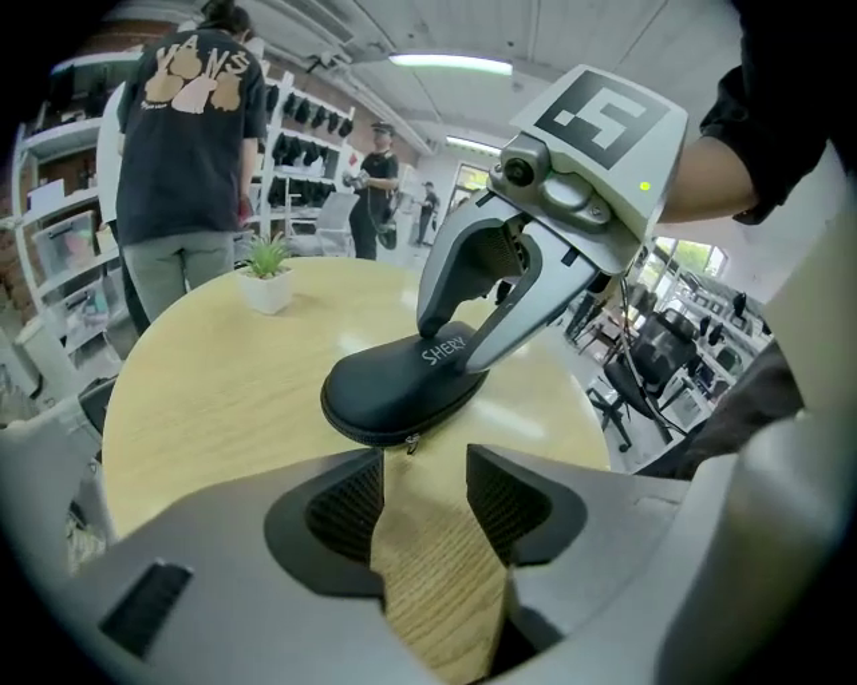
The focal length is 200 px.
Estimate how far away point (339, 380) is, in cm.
10.9
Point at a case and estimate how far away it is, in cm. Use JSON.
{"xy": [388, 394], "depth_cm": 10.9}
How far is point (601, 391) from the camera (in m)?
1.737
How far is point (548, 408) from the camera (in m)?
0.217
